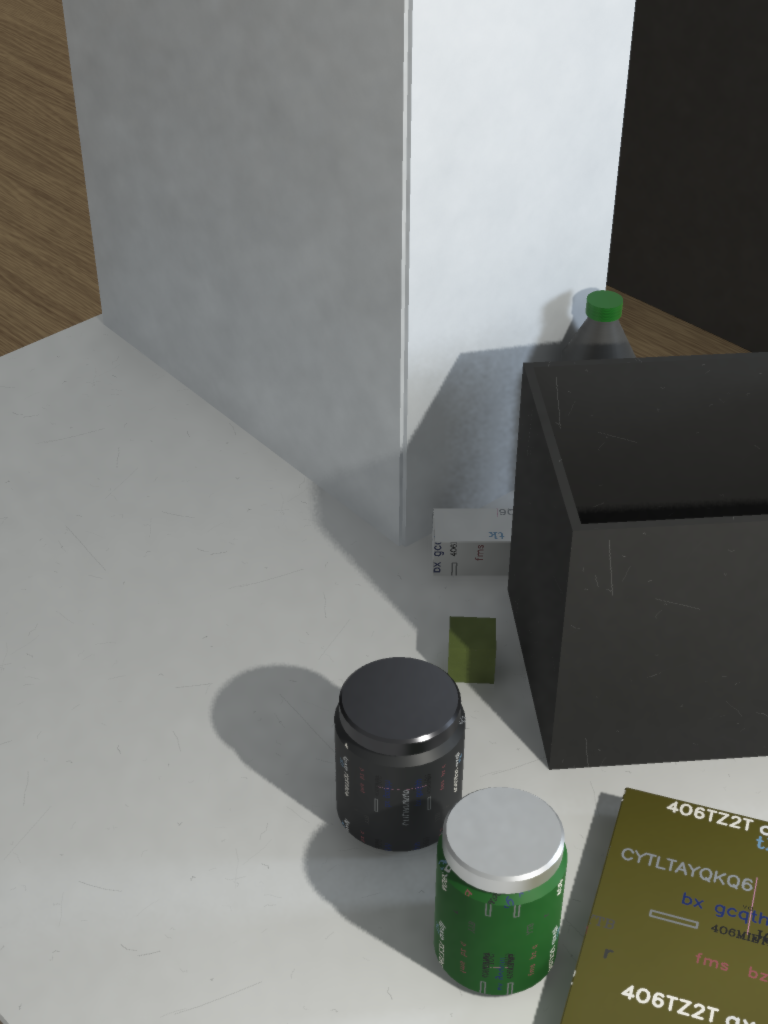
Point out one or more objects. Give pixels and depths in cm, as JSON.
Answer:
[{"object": "block", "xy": [472, 649], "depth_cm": 114.3}]

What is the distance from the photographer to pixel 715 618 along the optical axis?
1.016m

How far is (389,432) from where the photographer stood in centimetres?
123.6

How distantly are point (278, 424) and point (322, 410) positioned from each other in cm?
8.3

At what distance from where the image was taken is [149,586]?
1.253 m

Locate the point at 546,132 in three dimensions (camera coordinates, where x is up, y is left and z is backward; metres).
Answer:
(0.290, -0.124, -1.158)

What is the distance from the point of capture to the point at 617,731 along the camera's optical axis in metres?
1.075

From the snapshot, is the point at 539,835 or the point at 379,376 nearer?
the point at 539,835

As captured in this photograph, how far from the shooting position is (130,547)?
50.93 inches

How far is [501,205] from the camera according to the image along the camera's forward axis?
1.164 metres

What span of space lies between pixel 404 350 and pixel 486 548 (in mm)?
183

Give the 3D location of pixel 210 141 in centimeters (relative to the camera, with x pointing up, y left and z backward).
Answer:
(31.1, 14.6, -127.4)

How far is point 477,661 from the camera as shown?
45.27 inches

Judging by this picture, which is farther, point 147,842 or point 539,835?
point 147,842

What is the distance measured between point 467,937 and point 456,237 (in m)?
0.521

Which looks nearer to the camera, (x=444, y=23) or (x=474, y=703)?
(x=444, y=23)

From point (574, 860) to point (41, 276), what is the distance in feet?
9.287

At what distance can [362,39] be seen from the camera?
3.479 ft
